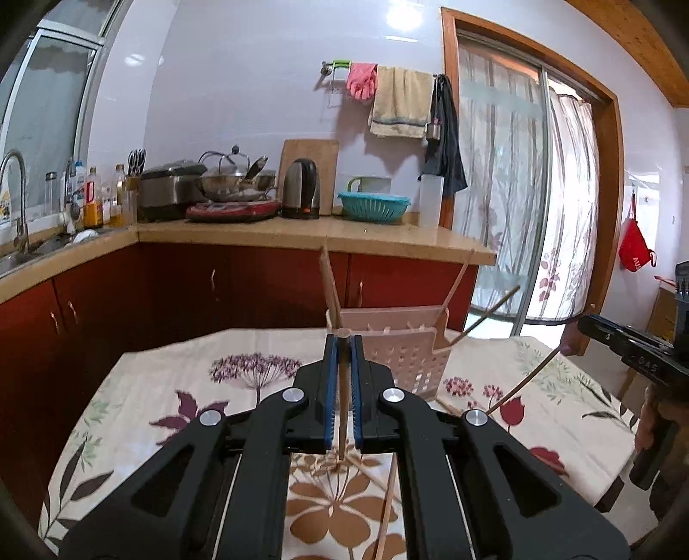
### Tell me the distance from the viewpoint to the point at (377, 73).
90.8 cm

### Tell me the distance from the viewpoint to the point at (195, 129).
109.1 cm

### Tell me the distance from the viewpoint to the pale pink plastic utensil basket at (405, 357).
33.3 cm

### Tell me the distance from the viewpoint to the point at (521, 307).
144.0 cm

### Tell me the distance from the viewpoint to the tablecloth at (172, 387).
34.7 cm

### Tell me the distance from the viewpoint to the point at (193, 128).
109.0 cm

